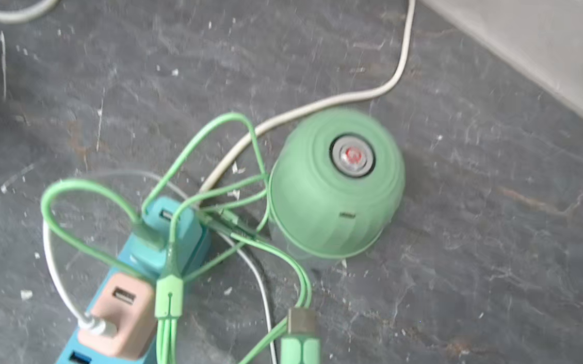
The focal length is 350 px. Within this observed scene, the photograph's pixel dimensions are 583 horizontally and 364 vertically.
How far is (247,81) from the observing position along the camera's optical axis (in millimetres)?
363

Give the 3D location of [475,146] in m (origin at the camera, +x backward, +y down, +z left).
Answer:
(-0.375, -0.035, -0.201)

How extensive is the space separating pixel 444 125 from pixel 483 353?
0.219m

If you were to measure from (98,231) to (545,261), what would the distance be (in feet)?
1.343

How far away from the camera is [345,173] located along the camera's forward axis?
0.665 feet

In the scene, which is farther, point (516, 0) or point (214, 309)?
point (516, 0)

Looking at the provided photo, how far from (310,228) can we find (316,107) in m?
0.176

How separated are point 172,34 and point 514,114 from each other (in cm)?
38.6

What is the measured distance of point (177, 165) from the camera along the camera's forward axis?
286mm

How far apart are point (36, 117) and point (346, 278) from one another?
0.965 ft

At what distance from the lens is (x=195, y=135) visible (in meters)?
0.328

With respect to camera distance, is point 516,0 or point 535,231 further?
point 516,0

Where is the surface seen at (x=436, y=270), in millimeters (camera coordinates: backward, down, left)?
(-306, 76, -133)

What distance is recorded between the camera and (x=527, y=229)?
34.0 cm

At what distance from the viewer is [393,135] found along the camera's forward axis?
1.192 feet

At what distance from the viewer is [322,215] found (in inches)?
7.87

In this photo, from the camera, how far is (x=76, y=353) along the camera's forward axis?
21.4 cm

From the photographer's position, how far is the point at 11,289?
25.1 centimetres

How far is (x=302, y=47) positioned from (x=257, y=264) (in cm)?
22.9

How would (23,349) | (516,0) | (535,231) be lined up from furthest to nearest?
1. (516,0)
2. (535,231)
3. (23,349)

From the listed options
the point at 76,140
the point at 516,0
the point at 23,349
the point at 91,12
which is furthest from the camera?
the point at 516,0

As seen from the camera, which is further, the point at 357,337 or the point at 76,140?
the point at 76,140

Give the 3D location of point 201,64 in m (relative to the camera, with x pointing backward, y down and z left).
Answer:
(-0.363, -0.107, 0.088)
